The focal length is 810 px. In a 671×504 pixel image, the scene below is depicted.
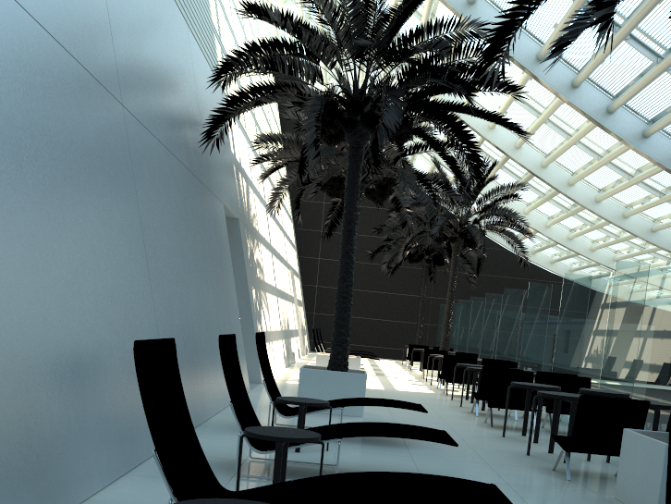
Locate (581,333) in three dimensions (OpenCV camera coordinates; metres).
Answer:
(4.49, 1.45, 14.59)

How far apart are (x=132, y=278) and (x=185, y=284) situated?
2426 millimetres

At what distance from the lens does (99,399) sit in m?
5.91

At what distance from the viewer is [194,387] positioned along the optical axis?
9.42 m

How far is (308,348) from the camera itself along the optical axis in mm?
35298

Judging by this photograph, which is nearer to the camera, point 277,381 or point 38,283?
point 38,283

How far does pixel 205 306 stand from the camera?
11.1 m

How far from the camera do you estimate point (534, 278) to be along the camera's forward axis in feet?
122

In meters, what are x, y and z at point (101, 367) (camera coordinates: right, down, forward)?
(-1.77, 0.86, 6.09)

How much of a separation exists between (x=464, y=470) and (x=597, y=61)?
11562 mm

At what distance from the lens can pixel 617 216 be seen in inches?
965

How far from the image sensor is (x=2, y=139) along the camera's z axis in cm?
508

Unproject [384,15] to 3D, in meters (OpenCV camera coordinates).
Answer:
(0.68, -3.15, 11.96)

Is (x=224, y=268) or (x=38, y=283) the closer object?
(x=38, y=283)

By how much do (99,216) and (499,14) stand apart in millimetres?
14062

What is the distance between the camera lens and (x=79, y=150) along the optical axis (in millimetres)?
6586

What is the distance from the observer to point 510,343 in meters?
20.2

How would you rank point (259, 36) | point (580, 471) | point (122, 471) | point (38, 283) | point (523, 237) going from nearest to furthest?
point (38, 283)
point (122, 471)
point (580, 471)
point (259, 36)
point (523, 237)

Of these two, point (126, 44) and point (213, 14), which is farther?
point (213, 14)

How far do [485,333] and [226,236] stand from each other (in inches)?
433

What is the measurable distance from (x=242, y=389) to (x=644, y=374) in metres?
6.71

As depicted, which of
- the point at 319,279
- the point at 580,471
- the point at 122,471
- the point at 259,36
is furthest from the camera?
the point at 319,279

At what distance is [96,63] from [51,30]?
1.14 metres
